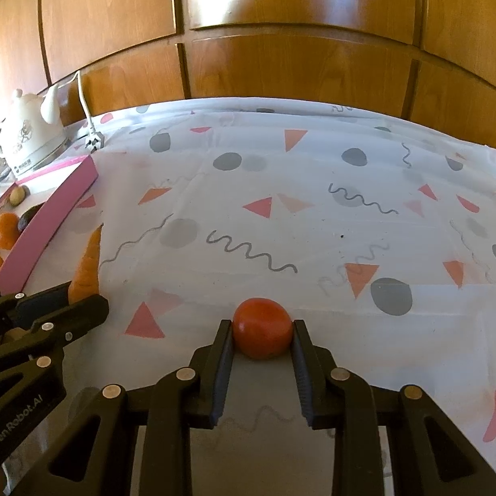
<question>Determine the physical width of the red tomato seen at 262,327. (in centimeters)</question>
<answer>I'd estimate 3 cm.</answer>
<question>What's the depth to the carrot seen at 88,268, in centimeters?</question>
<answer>It's roughly 12 cm from the lens.</answer>
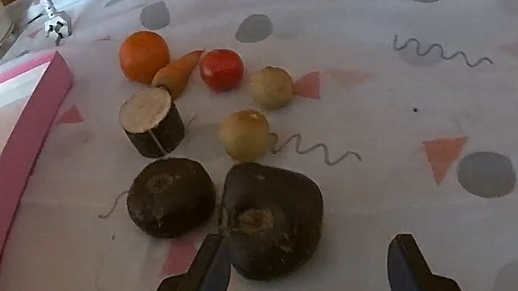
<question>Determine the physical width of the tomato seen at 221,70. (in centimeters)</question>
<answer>I'd estimate 3 cm.</answer>
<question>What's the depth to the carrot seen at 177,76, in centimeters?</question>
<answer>It's roughly 25 cm from the lens.</answer>
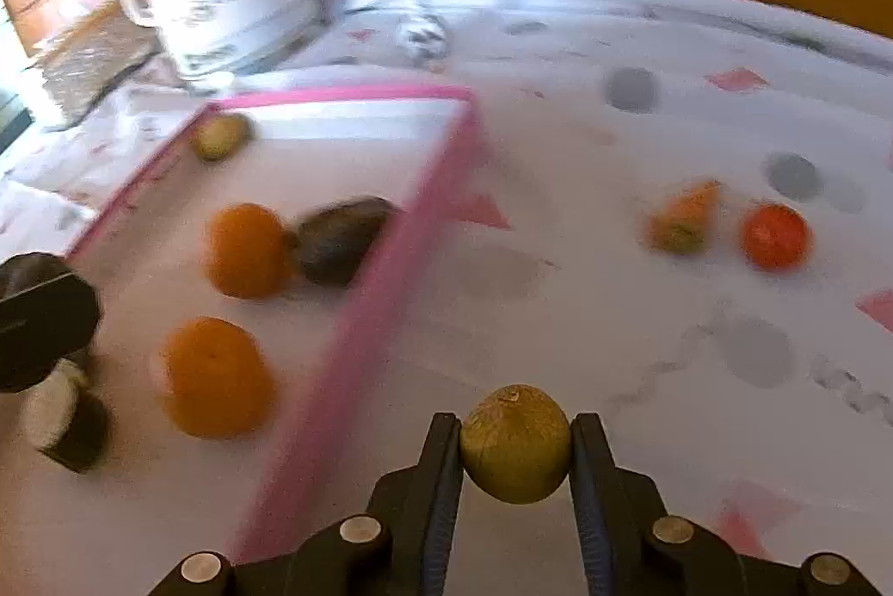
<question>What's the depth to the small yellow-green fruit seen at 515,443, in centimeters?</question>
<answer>It's roughly 11 cm from the lens.</answer>
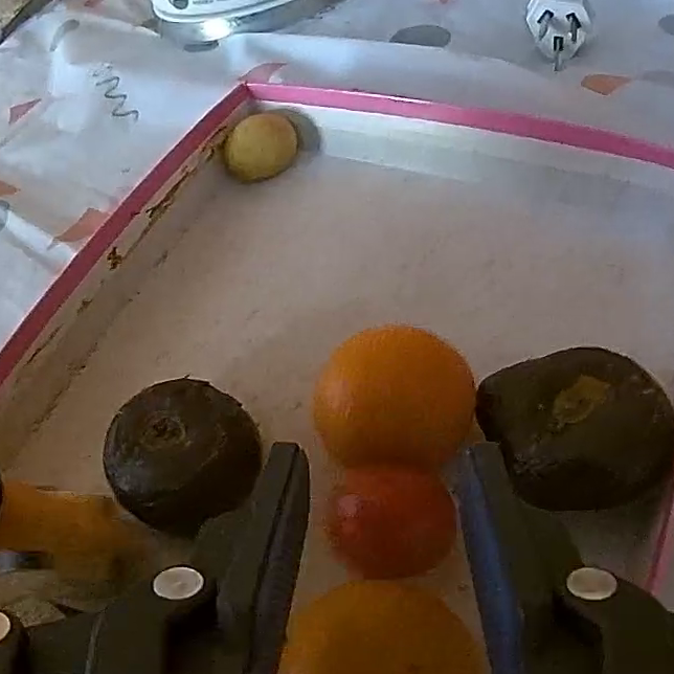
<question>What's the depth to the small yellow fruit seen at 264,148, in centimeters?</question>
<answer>It's roughly 24 cm from the lens.</answer>
